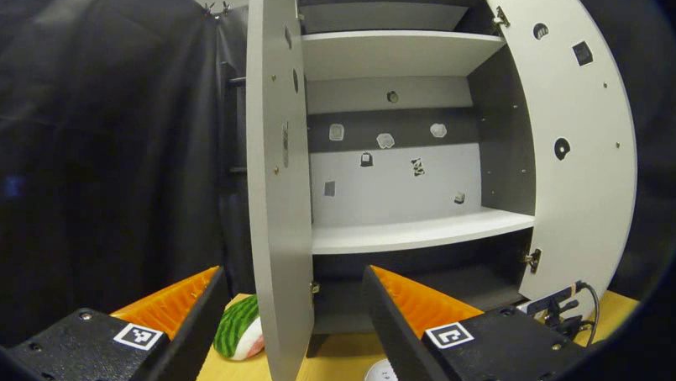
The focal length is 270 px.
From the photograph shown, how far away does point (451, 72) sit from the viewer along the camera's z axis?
697 mm

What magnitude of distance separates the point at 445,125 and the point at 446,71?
18.8cm

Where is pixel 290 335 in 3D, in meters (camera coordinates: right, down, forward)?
(-0.045, 0.193, 0.268)

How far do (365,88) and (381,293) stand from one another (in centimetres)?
73.5

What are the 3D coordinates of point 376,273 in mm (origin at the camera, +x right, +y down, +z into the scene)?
(24, 56, 153)

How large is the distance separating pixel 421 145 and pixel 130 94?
86.7cm

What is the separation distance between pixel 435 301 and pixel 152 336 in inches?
4.70

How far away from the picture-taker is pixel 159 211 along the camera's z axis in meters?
0.704

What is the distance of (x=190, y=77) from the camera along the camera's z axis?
2.717 feet

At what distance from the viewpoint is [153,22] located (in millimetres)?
550

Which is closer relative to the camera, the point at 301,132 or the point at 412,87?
the point at 301,132

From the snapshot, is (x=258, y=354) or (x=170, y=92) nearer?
(x=258, y=354)

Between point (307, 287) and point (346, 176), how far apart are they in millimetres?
438

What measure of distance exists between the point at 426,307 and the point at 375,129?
27.56 inches

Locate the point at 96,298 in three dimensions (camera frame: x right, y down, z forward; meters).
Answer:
(-0.571, 0.349, 0.417)

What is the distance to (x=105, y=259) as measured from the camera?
47.0 centimetres

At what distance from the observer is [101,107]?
43.5cm

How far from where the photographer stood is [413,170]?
0.773 meters

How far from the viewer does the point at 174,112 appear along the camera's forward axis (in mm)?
752

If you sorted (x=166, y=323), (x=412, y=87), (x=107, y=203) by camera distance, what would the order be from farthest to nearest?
(x=412, y=87), (x=107, y=203), (x=166, y=323)

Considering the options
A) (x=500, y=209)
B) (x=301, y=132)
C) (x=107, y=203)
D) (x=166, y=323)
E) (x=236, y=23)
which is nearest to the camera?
(x=166, y=323)

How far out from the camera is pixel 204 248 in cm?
89.7

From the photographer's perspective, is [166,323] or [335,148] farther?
[335,148]
